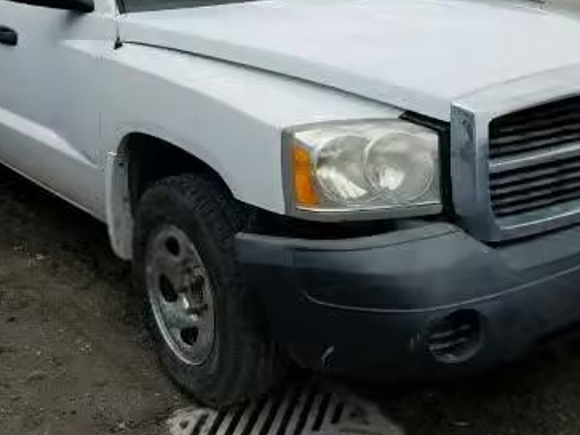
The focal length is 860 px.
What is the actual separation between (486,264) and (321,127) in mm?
569

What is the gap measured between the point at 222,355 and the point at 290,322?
409 mm

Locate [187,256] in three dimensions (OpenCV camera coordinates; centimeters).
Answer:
(-34, 13, 288)

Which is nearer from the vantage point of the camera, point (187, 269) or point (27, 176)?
point (187, 269)

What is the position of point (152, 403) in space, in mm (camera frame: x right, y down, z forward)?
(-472, 637, 3010)

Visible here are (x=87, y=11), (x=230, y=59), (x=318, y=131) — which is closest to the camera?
(x=318, y=131)

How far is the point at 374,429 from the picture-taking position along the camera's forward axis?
290 centimetres

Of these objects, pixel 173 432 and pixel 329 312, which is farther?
pixel 173 432

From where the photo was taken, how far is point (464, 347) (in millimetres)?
2364

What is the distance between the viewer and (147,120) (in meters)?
2.87

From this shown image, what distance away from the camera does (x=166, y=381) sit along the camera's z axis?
3150 millimetres

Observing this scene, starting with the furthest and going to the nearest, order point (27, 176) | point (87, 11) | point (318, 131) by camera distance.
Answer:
point (27, 176) > point (87, 11) > point (318, 131)

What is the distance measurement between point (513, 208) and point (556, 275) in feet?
0.71

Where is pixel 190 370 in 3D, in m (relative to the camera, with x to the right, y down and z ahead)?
(-0.33, 0.51, 2.95)

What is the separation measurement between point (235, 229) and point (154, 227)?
0.48m

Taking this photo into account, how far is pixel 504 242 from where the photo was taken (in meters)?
2.37

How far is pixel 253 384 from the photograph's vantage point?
2.71 metres

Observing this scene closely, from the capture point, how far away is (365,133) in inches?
91.2

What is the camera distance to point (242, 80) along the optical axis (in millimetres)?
2620

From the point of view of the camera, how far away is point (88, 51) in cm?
325

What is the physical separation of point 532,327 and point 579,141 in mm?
584

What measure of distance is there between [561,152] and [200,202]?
1092 millimetres

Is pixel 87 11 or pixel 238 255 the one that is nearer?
pixel 238 255
